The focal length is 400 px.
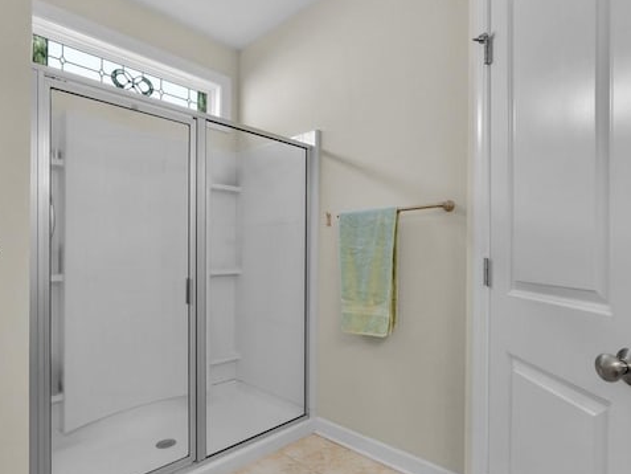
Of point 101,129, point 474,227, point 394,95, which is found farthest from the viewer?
point 394,95

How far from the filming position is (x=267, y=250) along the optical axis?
2.28 metres

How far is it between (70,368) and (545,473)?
175cm

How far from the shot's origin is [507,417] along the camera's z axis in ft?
3.78

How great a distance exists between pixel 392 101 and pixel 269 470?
1.95 m

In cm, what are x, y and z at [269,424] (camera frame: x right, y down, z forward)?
(-26, 106, 220)

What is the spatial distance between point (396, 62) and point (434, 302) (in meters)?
1.22

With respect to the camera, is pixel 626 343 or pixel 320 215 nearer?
pixel 626 343

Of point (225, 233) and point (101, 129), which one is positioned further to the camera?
point (225, 233)

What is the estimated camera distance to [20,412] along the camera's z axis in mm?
995

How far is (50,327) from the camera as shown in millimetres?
1530

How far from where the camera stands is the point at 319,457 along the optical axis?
2.03 m

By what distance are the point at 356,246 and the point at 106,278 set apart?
1.21 m

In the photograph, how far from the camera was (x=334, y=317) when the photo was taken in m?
2.29

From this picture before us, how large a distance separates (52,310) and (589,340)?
1.76m

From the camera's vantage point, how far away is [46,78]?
149 centimetres

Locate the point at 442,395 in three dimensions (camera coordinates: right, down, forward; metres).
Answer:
(0.59, 0.74, 1.81)

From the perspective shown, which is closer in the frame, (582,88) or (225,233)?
(582,88)

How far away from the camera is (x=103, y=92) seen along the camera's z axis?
166 centimetres

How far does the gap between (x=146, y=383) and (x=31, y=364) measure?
0.54 m

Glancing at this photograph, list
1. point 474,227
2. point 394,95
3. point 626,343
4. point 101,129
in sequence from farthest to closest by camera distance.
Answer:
point 394,95 → point 101,129 → point 474,227 → point 626,343

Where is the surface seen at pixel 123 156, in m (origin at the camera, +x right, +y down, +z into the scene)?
(-0.85, -0.35, 1.79)

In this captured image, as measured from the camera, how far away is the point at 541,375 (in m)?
1.03
